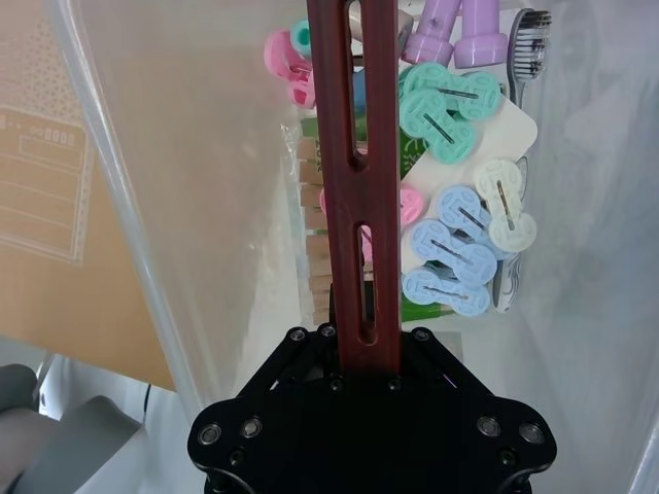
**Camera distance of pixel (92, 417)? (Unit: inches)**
That's 21.1 in.

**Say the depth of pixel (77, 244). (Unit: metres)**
That's 0.500 m.

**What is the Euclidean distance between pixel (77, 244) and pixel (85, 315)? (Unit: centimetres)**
Approximately 9.5 cm.

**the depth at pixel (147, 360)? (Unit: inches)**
I'd say 20.6 in.

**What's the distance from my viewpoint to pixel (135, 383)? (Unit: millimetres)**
About 689 mm.

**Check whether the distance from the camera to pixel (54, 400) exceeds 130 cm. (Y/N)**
N.

